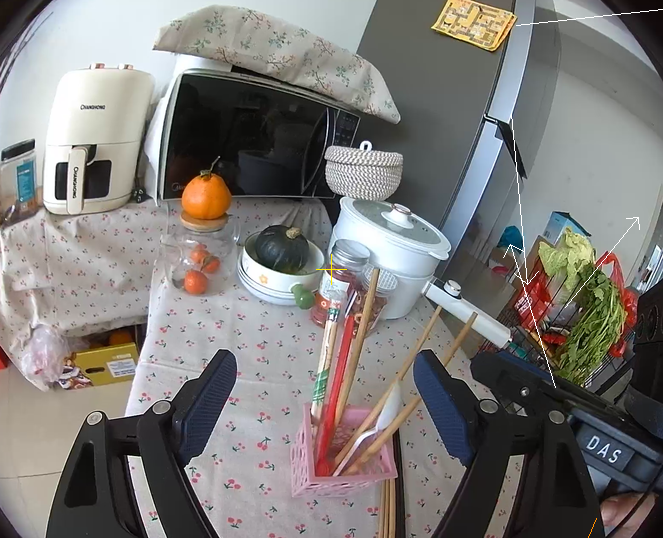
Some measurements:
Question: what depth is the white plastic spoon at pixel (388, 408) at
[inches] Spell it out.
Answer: Eight inches.

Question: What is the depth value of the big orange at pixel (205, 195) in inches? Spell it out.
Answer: Fourteen inches.

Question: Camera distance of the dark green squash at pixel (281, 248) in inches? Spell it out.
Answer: Seventeen inches.

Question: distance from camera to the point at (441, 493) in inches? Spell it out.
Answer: Nine inches.

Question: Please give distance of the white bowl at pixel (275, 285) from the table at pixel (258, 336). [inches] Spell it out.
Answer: Three inches.

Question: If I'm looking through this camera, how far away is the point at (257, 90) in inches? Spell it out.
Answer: Sixteen inches.

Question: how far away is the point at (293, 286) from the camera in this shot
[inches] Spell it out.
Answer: Seventeen inches.

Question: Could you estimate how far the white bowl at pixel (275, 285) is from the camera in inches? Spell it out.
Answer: Seventeen inches.

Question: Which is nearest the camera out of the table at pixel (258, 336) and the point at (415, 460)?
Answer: The point at (415, 460).

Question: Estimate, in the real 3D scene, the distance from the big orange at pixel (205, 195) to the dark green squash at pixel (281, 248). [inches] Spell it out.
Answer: Six inches.

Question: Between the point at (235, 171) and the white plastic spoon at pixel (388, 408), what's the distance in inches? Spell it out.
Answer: Twenty inches.

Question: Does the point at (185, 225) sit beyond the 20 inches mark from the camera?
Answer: No.

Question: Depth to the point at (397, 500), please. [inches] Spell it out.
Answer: Eight inches.

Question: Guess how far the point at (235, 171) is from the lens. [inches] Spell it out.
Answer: Nineteen inches.

